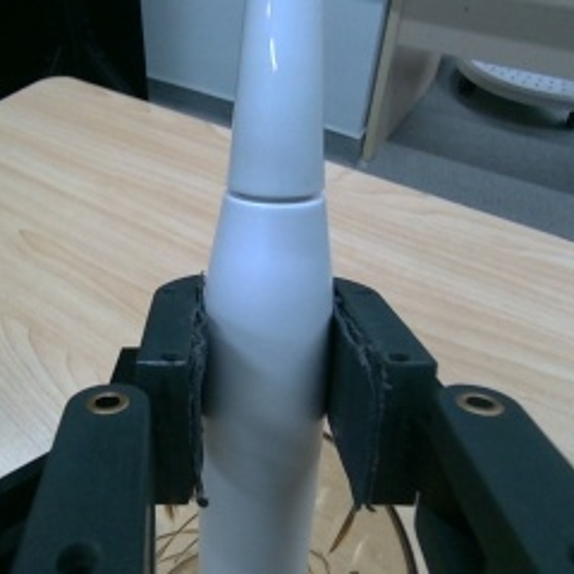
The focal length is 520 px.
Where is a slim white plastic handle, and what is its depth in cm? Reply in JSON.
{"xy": [266, 297], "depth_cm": 8.6}
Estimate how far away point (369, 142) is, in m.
1.389
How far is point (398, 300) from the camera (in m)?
0.293
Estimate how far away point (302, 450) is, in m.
0.096
